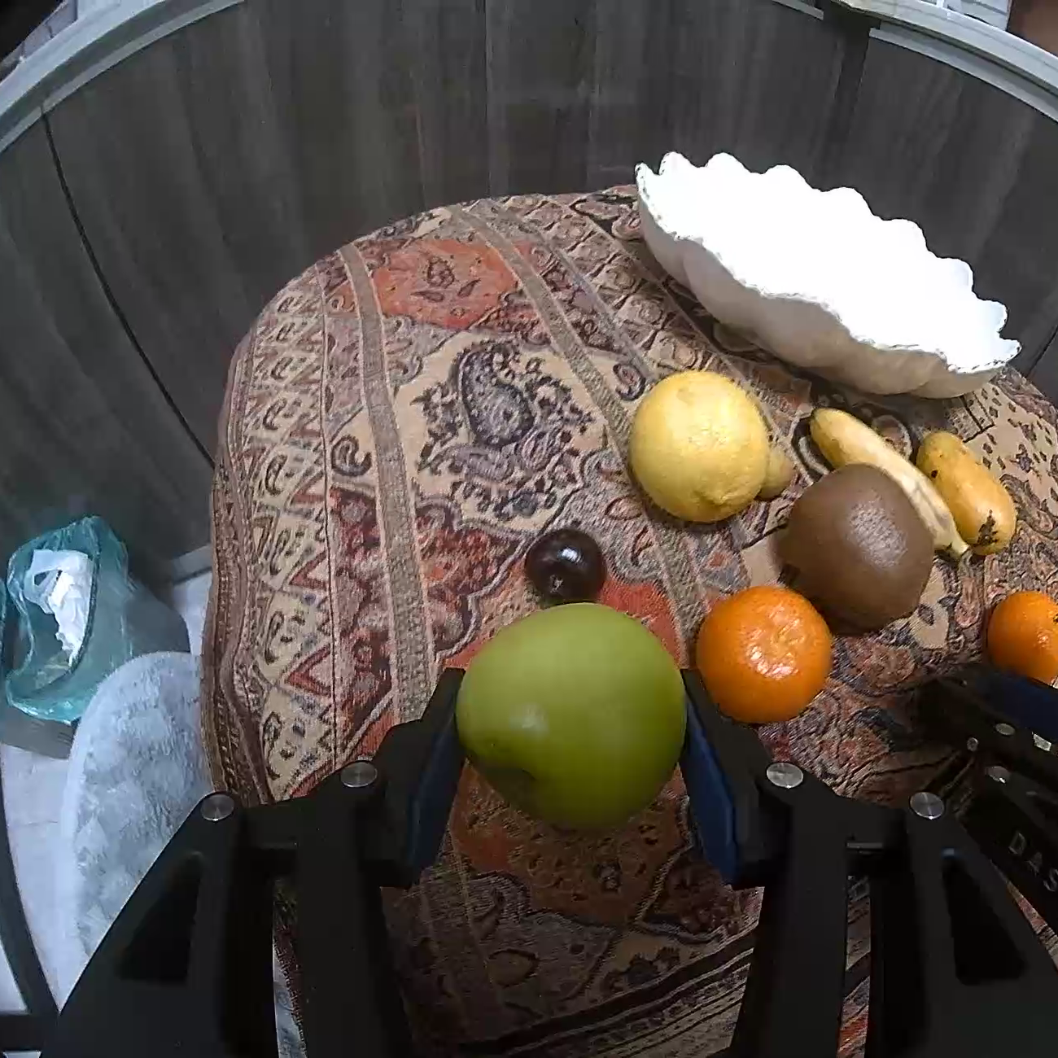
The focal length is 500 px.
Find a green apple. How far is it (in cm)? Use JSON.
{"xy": [573, 713], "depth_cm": 8.7}
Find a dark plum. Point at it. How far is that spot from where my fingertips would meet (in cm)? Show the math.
Where the fingertips would meet: at (569, 683), depth ≈ 13.1 cm
Dark plum: at (564, 563), depth ≈ 16.5 cm
Ahead = object depth − fingertip depth = 16.5 − 13.1 = 3.4 cm
Right of the fingertips ≈ -0.2 cm
Down from the fingertips ≈ -3.1 cm
Total distance = √(ahead² + right² + down²) = √(3.4² + (-0.2)² + (-3.1)²) = 4.6 cm
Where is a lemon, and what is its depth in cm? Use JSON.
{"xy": [697, 448], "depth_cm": 16.4}
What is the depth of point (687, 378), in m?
0.177
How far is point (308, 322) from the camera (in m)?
0.262
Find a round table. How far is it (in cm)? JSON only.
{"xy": [379, 456], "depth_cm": 20.7}
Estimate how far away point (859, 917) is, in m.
0.119
